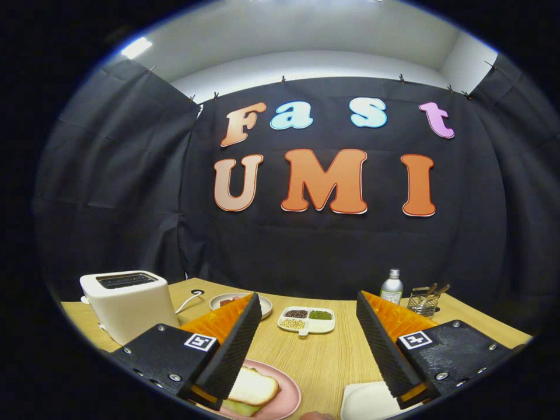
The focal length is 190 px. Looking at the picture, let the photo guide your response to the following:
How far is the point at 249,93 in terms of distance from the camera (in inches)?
42.17

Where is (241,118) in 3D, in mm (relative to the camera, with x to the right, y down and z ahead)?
(-260, -645, 1042)

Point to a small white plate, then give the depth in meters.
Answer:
[266, 307], 0.526 meters

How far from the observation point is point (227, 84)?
4.034ft

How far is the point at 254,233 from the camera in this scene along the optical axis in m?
0.90

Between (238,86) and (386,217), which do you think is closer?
(386,217)

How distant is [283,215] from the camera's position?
0.85 metres

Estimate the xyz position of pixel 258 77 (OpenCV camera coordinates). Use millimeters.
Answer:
(-221, -1171, 1129)

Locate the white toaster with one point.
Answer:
[126, 303]

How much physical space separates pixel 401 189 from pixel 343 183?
0.26 m

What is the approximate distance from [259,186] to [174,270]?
0.79 metres

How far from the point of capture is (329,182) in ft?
2.58

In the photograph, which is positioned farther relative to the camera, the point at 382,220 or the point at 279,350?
the point at 382,220

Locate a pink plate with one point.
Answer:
(287, 402)

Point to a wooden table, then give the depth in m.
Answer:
(333, 356), 0.274 m

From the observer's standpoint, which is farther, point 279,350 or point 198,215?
point 198,215

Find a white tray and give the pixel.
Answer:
[365,402]

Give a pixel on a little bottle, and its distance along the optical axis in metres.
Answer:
[391, 287], 0.382 metres

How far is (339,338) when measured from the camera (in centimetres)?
34.4

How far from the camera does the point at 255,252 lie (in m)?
0.89

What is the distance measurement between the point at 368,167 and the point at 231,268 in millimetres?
875

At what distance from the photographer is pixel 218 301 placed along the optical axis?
21.84 inches

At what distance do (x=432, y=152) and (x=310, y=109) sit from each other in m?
0.67
